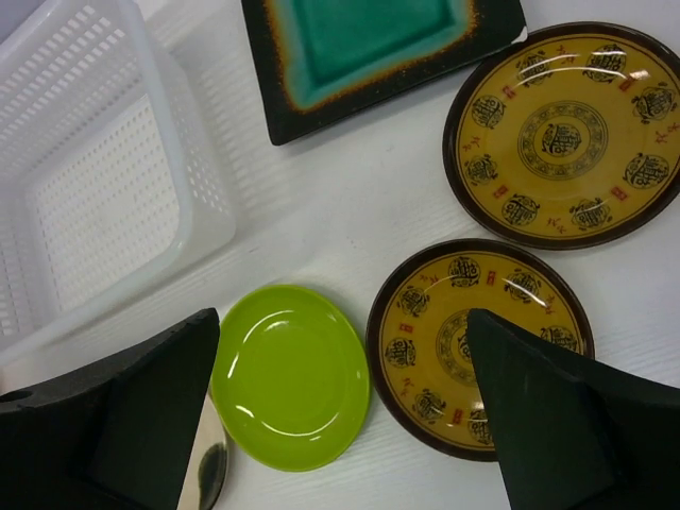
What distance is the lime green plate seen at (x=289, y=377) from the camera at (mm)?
About 351 mm
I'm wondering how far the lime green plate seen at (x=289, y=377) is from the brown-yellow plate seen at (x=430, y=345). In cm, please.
About 12.3 cm
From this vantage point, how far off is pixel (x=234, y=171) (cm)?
About 39.2 cm
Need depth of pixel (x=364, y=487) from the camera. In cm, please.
About 32.4 cm
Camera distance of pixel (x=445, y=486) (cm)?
About 30.0 cm
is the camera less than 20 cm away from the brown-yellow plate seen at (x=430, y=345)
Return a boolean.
False
